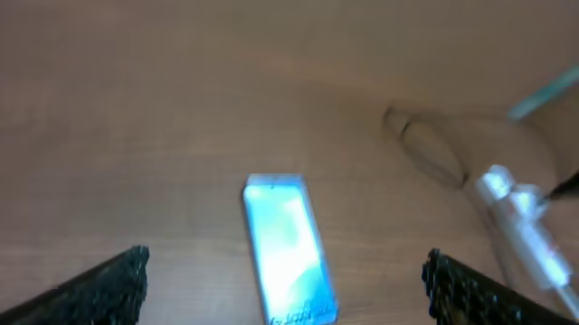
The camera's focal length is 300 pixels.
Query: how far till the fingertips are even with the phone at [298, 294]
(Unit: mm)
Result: Roughly 125 millimetres.
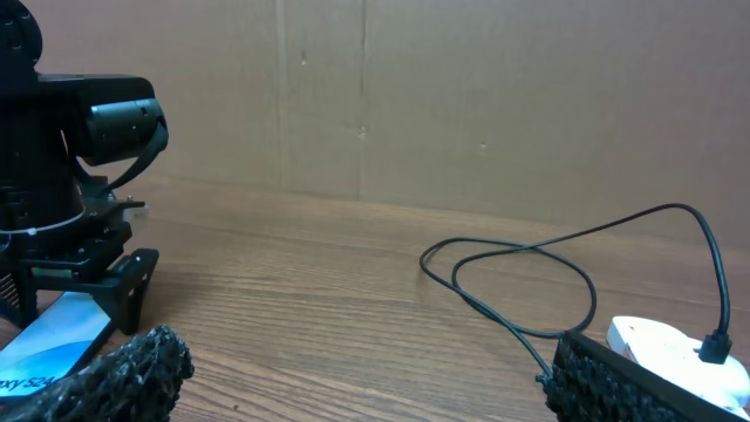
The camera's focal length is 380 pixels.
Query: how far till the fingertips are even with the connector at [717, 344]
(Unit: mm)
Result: Roughly 139 millimetres.
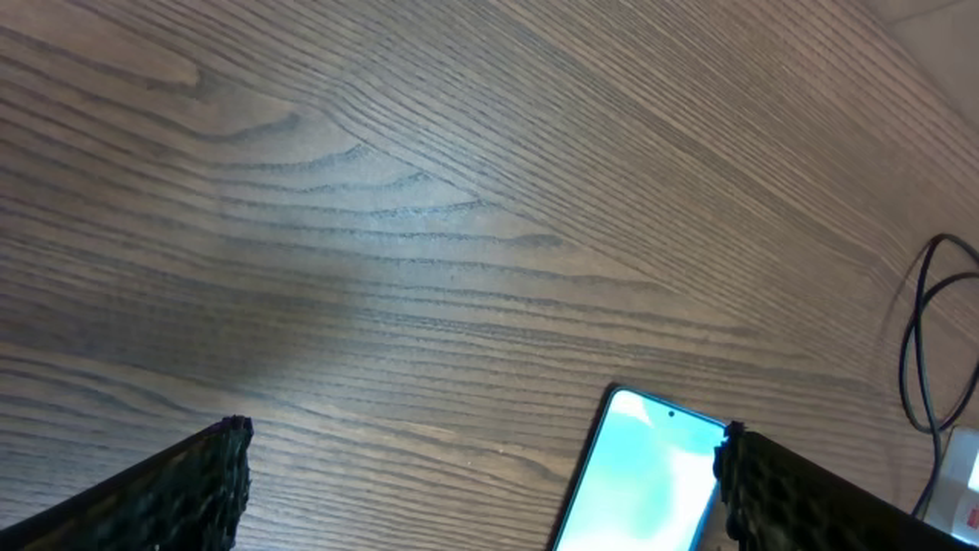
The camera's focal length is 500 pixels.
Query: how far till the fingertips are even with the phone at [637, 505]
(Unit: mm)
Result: Roughly 151 millimetres.
